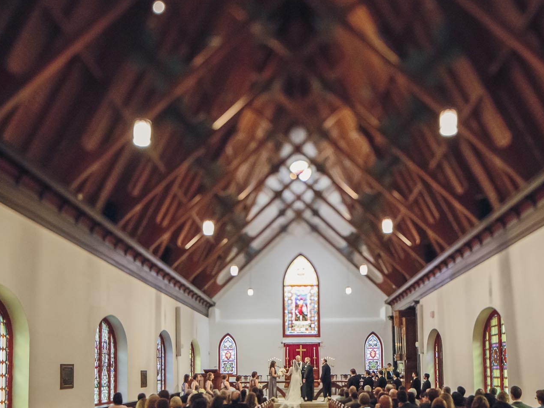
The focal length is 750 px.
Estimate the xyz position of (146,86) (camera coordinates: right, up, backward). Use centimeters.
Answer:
(-197, 183, -1197)

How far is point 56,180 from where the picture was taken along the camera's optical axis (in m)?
11.3

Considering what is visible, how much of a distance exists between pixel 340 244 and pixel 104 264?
48.5 ft

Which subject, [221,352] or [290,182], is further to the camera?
[221,352]

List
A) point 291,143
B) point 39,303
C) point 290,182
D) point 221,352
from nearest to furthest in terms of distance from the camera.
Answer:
point 39,303 → point 291,143 → point 290,182 → point 221,352

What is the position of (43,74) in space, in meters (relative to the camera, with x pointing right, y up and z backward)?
(-2.60, 1.48, -8.75)

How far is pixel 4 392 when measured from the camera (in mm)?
10519

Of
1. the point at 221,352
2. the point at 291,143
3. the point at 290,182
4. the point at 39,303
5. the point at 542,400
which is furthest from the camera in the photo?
the point at 221,352

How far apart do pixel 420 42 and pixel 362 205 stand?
782 cm

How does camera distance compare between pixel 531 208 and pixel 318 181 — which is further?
pixel 318 181

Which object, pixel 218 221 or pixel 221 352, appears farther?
pixel 221 352

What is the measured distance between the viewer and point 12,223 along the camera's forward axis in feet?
33.6

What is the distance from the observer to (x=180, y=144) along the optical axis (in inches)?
578

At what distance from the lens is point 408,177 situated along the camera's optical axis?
16527 millimetres

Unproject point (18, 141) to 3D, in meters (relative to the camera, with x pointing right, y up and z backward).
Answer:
(-3.36, 0.83, -10.18)

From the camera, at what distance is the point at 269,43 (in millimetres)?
12489

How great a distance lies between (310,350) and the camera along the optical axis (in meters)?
28.9

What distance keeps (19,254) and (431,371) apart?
13.8 m

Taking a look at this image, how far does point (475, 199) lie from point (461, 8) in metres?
5.18

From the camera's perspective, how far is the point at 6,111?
884cm

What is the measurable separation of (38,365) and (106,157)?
10.6 ft

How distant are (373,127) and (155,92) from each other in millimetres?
3874

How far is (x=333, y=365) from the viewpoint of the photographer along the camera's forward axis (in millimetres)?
28609
